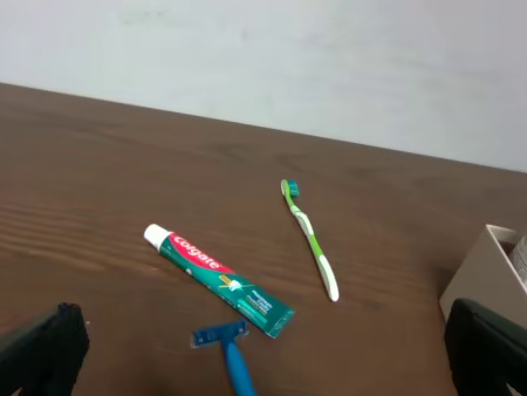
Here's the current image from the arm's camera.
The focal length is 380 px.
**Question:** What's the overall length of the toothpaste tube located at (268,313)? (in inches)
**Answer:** Judging from the image, the toothpaste tube located at (268,313) is about 6 in long.

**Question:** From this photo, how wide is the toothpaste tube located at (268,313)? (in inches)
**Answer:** For the toothpaste tube located at (268,313), the width is 1 in.

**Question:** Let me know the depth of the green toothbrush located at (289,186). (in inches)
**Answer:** From the lens, the green toothbrush located at (289,186) is about 18 in away.

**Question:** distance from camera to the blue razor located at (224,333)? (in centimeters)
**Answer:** The blue razor located at (224,333) appears at a camera distance of 28 cm.

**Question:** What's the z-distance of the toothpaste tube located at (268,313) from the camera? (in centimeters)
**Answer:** Relative to the camera, the toothpaste tube located at (268,313) sits at a depth of 29 cm.

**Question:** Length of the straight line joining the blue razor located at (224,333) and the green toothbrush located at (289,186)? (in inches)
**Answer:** The distance of the blue razor located at (224,333) from the green toothbrush located at (289,186) is about 8 in.

